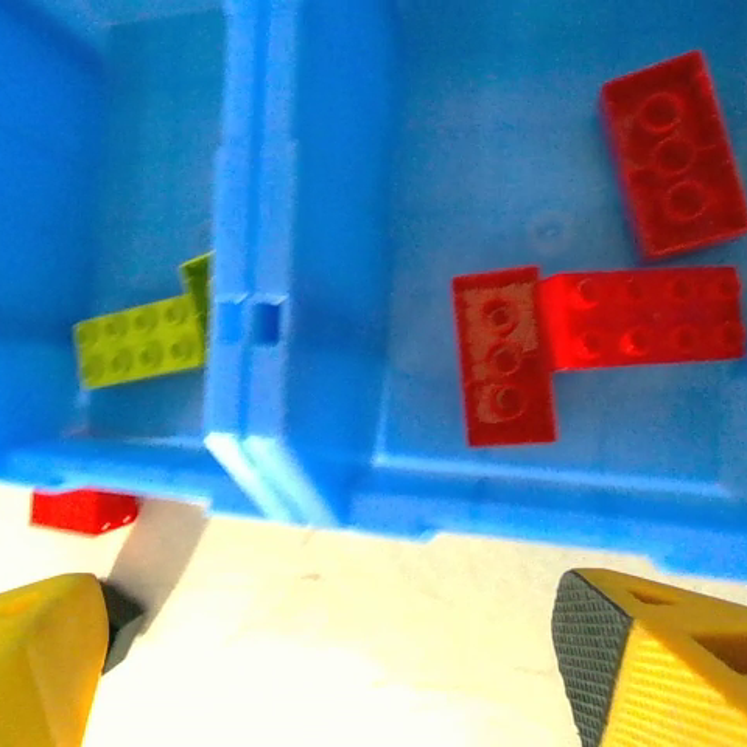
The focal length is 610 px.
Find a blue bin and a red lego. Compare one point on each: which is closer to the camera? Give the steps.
Blue bin: pixel (433, 151), depth ≈ 25.7 cm
Red lego: pixel (687, 198), depth ≈ 21.0 cm
Depths: 21.0 < 25.7
Answer: red lego
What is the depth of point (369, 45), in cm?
21.5
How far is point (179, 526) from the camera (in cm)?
30.4
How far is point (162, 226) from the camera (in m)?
0.30
